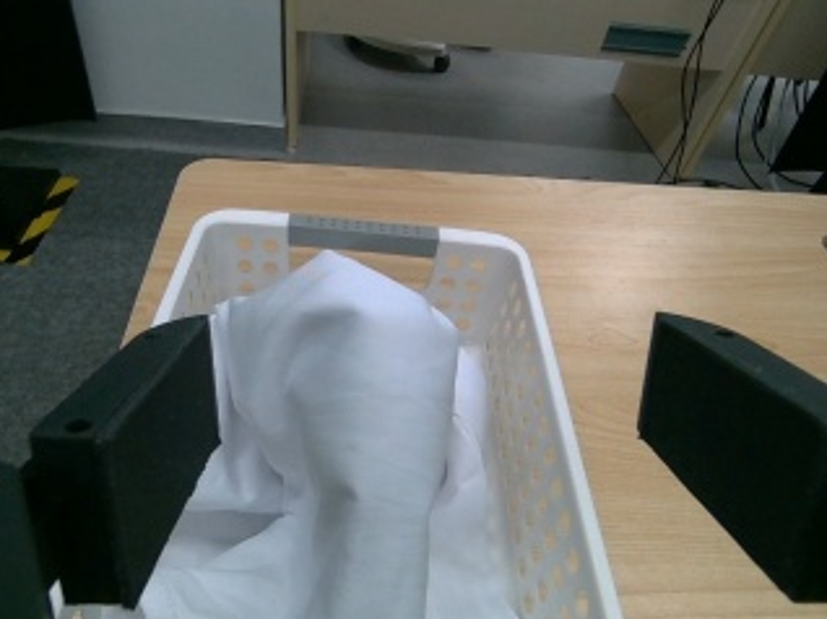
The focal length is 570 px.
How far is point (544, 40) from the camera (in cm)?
142.6
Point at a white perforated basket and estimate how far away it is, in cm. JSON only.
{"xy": [547, 430], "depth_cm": 23.2}
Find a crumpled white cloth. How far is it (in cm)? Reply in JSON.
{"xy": [349, 391], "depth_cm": 17.5}
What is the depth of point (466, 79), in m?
2.065
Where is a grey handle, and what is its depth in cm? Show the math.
Location: (362, 232)
Edge pixels: (290, 229), (438, 243)
Size in pixels = √((438 - 290)² + (243 - 229)²) = 149 px
Actual size ≈ 7.8 cm
Distance = focal length · actual size / size in pixels = 570 · 7.8 / 149 = 29.8 cm
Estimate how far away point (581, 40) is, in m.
1.426
